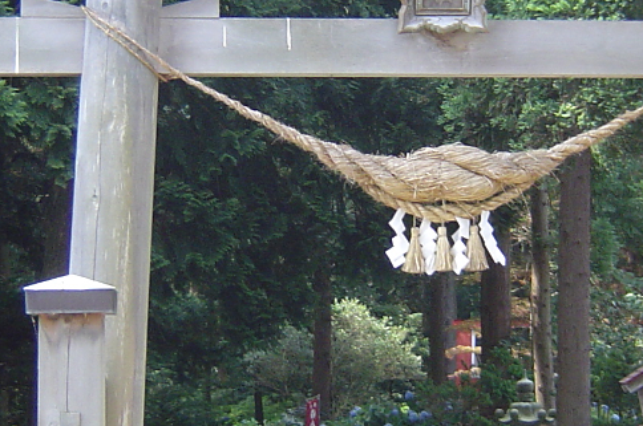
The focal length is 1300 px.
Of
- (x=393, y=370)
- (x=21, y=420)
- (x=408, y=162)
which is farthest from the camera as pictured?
(x=393, y=370)

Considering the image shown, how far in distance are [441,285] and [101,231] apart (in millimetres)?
14367

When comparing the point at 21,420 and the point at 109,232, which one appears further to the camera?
the point at 21,420

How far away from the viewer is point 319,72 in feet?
20.6

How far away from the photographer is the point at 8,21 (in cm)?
629

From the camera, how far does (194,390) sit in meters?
27.4

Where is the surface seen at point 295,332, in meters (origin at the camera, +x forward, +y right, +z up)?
(27.90, -0.54, -2.54)

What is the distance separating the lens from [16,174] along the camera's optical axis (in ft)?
42.1

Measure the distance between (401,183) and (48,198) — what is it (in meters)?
7.38

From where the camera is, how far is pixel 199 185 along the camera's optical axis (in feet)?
40.7

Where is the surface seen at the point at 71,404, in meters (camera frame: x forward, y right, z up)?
(5.57, -1.05, -0.80)

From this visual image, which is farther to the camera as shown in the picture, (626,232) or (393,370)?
(393,370)

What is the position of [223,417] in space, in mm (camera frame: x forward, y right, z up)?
(26483, -1955, -4110)

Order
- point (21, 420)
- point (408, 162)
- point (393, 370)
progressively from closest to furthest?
point (408, 162) < point (21, 420) < point (393, 370)

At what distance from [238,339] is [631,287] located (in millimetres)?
4335

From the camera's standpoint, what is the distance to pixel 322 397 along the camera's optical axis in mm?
22862

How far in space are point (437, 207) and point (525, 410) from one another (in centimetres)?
968

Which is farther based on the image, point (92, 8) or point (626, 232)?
point (626, 232)

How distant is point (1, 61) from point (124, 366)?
1.57m

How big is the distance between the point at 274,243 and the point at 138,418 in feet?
23.5

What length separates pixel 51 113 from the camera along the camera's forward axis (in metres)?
10.7

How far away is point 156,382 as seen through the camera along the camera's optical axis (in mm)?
27600

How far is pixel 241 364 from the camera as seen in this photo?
27.1 m
